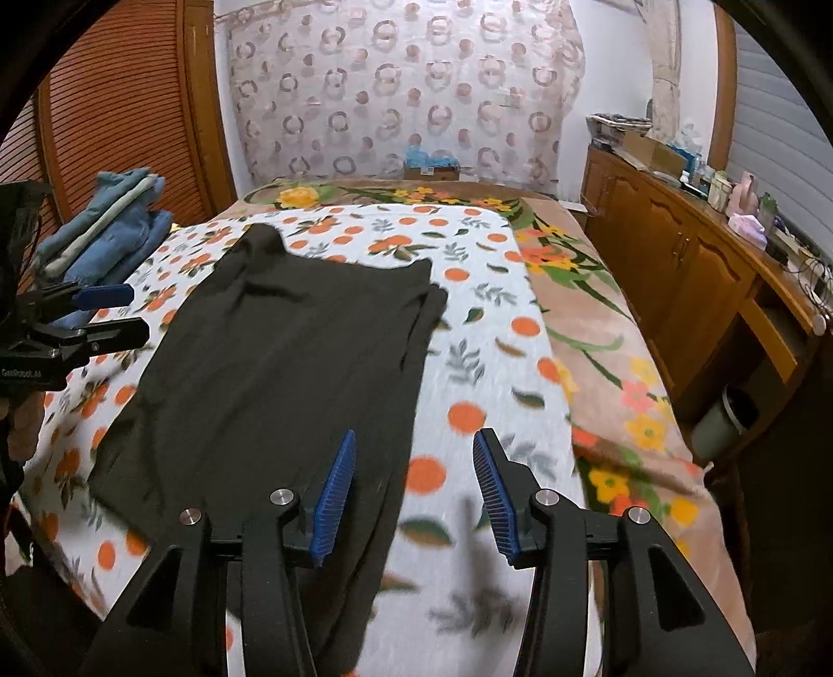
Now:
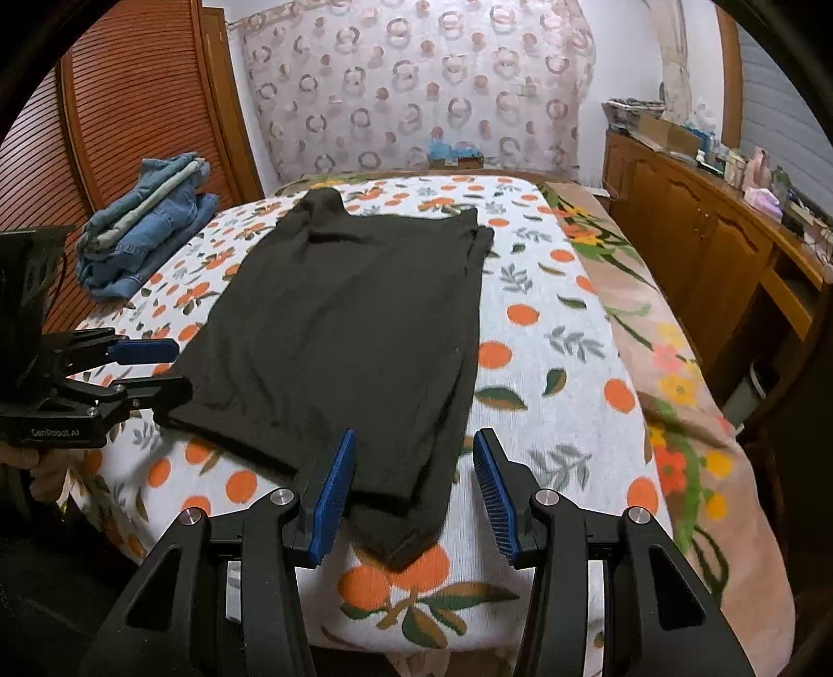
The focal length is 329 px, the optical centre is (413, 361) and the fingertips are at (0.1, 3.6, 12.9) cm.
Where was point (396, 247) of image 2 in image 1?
[335, 312]
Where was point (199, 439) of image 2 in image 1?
[133, 532]
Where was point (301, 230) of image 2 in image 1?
[236, 278]
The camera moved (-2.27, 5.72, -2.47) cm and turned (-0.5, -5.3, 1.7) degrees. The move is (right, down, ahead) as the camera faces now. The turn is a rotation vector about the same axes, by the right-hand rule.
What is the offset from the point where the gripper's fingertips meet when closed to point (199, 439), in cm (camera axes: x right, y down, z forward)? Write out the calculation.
Match in image 1: (133, 532)
Lens distortion: too large to triangulate
Estimated depth ≈ 16.0 cm
Right of the camera ≈ -12.6 cm
Down from the camera ≈ 4.6 cm
Offset = (right, down, depth) - fingertips = (-12.6, 4.6, 16.0) - (0.1, 3.6, 12.9) = (-12.7, 1.0, 3.1) cm
Between the fingers? no
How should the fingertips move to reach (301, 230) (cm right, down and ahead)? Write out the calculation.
Match in image 1: (236, 278)
Lens distortion: too large to triangulate
Estimated depth ≈ 28.6 cm
Right of the camera ≈ -10.8 cm
Down from the camera ≈ -12.6 cm
Offset = (right, down, depth) - fingertips = (-10.8, -12.6, 28.6) - (0.1, 3.6, 12.9) = (-10.9, -16.2, 15.7) cm
Between the fingers? no
